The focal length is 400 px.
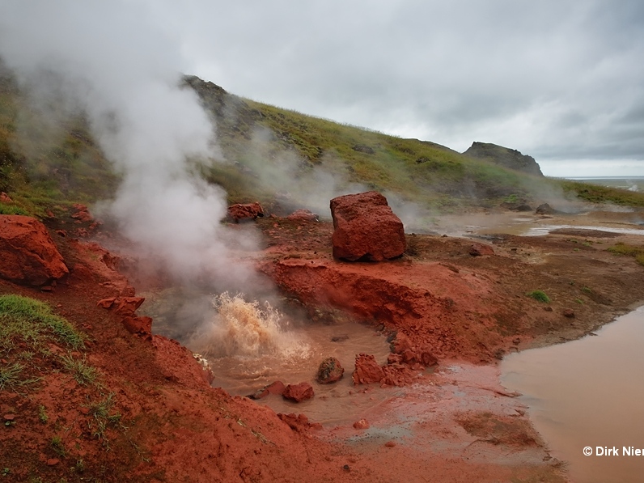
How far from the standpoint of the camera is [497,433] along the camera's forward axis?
487 cm

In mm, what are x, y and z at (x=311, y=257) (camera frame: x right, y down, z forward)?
(-272, 407, 10028)

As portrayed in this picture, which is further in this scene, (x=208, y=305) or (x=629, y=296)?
(x=629, y=296)

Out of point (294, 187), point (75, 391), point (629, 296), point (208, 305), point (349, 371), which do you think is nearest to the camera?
point (75, 391)

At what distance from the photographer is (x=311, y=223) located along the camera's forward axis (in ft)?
48.5

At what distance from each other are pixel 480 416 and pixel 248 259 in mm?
6349

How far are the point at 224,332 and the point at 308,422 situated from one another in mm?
3033

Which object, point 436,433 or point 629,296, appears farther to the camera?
point 629,296

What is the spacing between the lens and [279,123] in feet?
123

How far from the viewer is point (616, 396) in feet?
18.7

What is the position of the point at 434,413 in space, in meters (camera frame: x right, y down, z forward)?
(1.54, 2.33, 5.34)

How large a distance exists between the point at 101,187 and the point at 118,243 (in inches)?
206

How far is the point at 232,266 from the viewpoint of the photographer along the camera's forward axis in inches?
369

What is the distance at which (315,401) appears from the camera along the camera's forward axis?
5752 mm

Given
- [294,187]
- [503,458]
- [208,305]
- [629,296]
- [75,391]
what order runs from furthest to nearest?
[294,187] > [629,296] > [208,305] > [503,458] > [75,391]

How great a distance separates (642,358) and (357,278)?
5468 mm

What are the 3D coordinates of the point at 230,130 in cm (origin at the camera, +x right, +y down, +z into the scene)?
(-613, -750, 2694)

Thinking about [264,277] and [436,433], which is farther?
[264,277]

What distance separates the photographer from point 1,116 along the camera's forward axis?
46.1ft

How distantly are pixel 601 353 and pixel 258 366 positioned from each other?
625cm

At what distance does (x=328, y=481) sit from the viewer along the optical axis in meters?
3.81

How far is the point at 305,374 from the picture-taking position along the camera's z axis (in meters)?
6.65

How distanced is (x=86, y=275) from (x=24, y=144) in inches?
395
